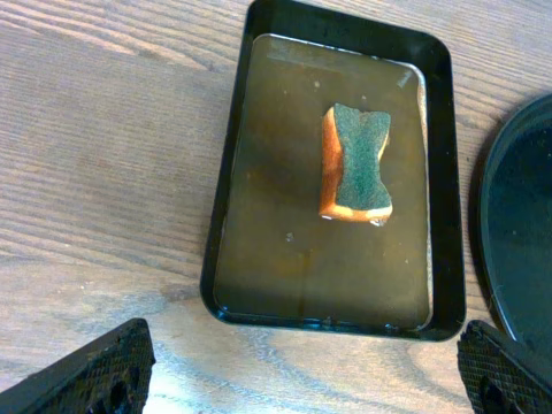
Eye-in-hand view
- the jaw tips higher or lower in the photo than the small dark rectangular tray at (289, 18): lower
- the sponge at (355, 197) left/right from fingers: right 4 cm
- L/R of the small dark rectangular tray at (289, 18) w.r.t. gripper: left
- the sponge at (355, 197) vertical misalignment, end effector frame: down 4 cm
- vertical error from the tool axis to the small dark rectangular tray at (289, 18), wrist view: up 8 cm
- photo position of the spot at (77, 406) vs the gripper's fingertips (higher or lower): lower
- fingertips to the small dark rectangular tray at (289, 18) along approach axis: 30 cm
